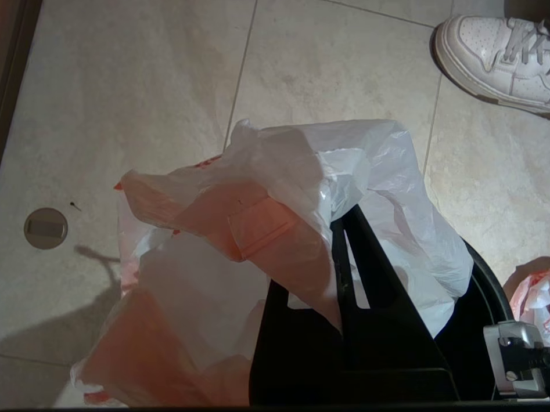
Query: At what distance from the camera does the surface at column 147, row 88 appear? A rough figure will do.
Result: 54 centimeters
Query: Distance, the surface at column 508, row 177 to the surface at column 540, row 224? A rough figure will do.
Result: 9 centimeters
Query: Give the depth of the surface at column 24, row 143 relative to the camera. A rough figure will do.
Result: 53 centimeters
Query: What's the depth of the surface at column 508, row 177 in this frame? A rough figure will do.
Result: 58 centimeters
